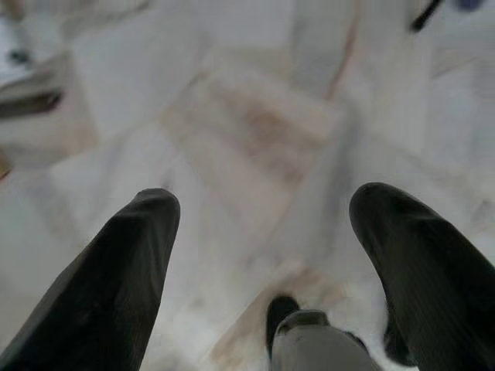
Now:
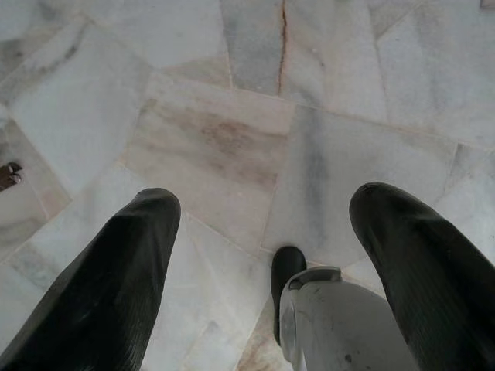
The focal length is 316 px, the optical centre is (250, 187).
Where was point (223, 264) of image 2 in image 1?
[227, 246]
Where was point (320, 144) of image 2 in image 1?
[352, 160]
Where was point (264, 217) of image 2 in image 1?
[280, 213]
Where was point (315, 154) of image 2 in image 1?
[345, 168]
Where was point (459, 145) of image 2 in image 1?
[485, 201]
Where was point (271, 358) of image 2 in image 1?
[247, 352]
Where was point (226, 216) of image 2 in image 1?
[243, 201]
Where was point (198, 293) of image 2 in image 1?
[195, 266]
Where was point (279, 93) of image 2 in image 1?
[327, 102]
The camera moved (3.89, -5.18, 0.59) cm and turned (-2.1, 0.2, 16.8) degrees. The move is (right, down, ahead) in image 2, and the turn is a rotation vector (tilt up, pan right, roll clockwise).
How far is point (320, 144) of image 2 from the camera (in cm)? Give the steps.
Same point in image 1: (352, 160)
Lens distortion: small
Corrected for the turn = (352, 160) rotated by (2.1, -0.2, -16.8) degrees = (337, 120)
Shift in y = 120 - 144 = -24 px
Pixels from centre = 120 - 187 = -67 px
Depth = (focal length · move down - pixels from centre · move ahead) / shift = (316 · (-5.18) - (-67) · 0.59) / (-24) = (-1636.88 - (-39.53)) / (-24) = -1597.35 / (-24) = 66.6 cm
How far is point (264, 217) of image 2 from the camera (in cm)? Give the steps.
Same point in image 1: (280, 213)
Lens distortion: small
Corrected for the turn = (280, 213) rotated by (2.1, -0.2, -16.8) degrees = (283, 192)
Shift in y = 192 - 217 = -25 px
Pixels from centre = 192 - 187 = 5 px
Depth = (focal length · move down - pixels from centre · move ahead) / shift = (316 · (-5.18) - 5 · 0.59) / (-25) = (-1636.88 - 2.95) / (-25) = -1639.83 / (-25) = 65.6 cm
